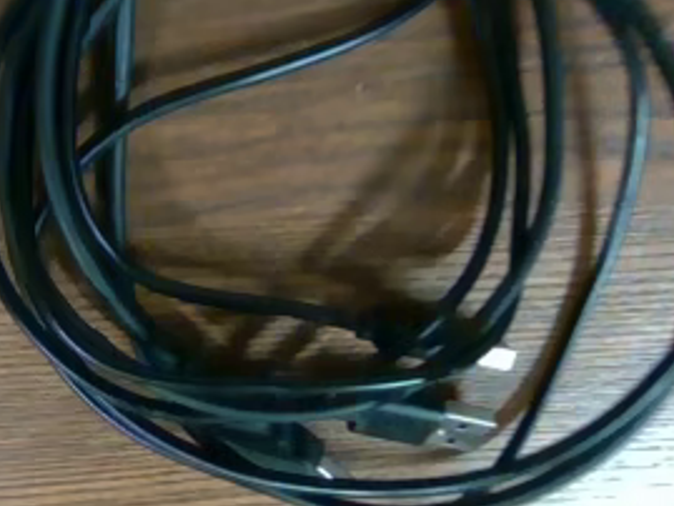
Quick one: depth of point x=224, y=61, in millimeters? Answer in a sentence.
The depth of point x=224, y=61 is 165 mm.
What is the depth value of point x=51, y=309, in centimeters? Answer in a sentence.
Seen from the camera, point x=51, y=309 lies at a depth of 15.6 cm.
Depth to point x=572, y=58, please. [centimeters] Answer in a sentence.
From the lens, point x=572, y=58 is about 17.9 cm away.
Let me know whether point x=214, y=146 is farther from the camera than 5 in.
yes
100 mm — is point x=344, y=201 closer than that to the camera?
no
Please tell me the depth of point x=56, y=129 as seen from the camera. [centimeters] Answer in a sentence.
From where the picture was taken, point x=56, y=129 is about 14.9 cm away.
